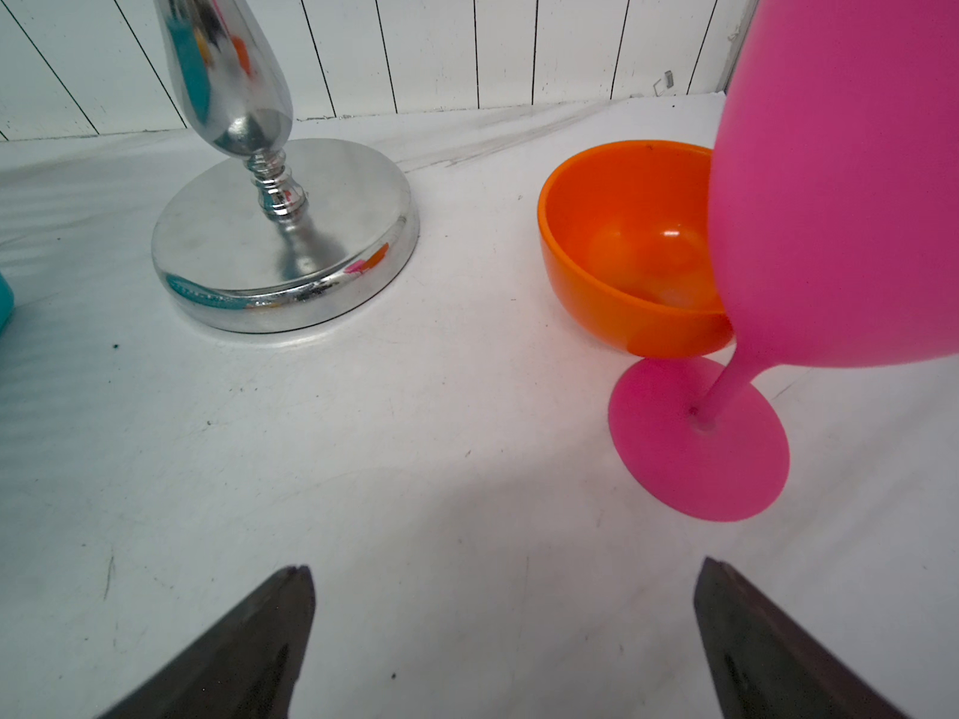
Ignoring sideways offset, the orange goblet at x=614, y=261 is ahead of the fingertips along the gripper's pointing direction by 0.155 m.
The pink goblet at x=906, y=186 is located 0.105 m from the end effector's fingertips.
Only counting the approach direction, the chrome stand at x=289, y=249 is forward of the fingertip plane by 0.152 m.
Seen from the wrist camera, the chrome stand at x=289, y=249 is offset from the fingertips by 0.115 m left.
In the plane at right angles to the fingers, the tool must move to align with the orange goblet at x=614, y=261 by 0.059 m right and 0.035 m up.
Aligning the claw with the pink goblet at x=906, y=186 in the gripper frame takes 0.064 m right and 0.082 m up.
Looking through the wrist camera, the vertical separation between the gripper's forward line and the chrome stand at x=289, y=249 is 0.041 m up.
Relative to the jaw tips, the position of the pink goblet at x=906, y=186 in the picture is higher.
